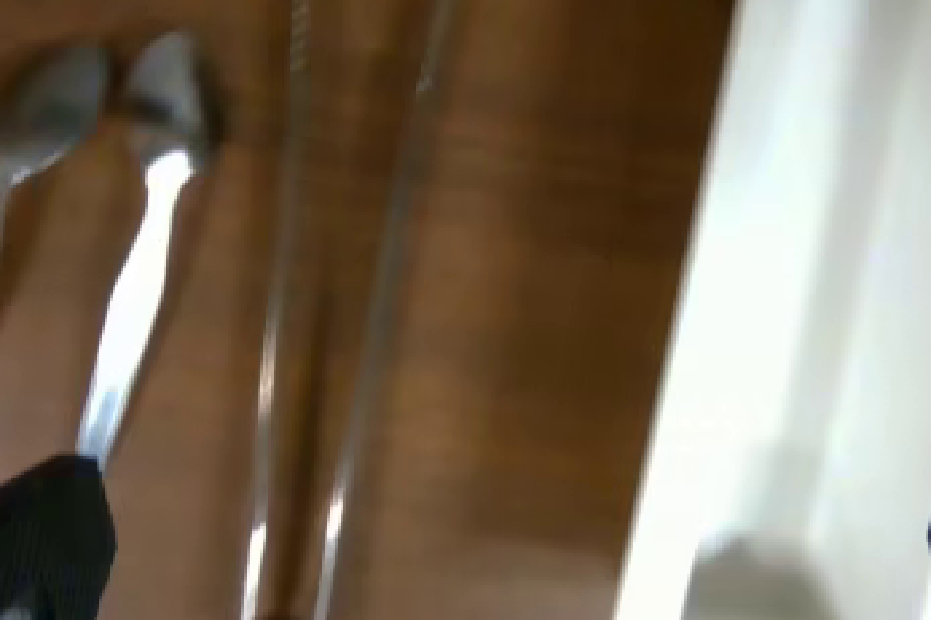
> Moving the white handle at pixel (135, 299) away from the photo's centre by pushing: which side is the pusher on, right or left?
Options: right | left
right
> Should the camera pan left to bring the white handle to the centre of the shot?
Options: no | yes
yes
